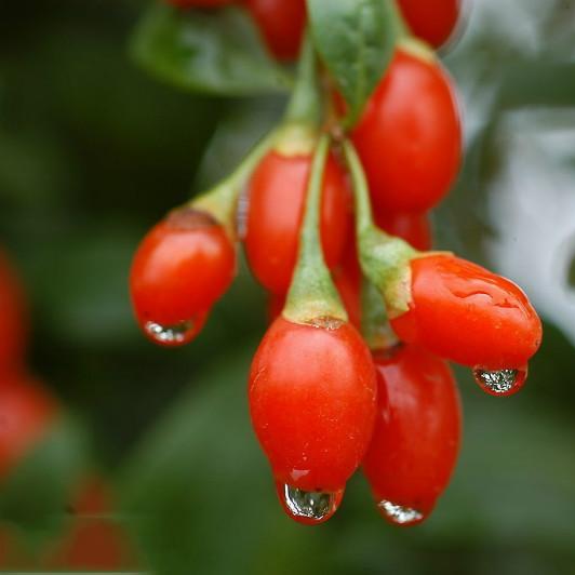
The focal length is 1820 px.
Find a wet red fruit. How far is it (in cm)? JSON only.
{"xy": [311, 412], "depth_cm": 14.9}
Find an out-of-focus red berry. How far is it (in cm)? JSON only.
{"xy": [413, 435], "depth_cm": 16.0}
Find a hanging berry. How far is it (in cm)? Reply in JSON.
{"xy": [410, 134], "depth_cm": 16.7}
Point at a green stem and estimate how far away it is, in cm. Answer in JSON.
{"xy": [310, 257], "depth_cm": 16.1}
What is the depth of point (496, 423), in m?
0.25
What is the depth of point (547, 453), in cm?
24.6
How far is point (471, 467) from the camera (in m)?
0.24
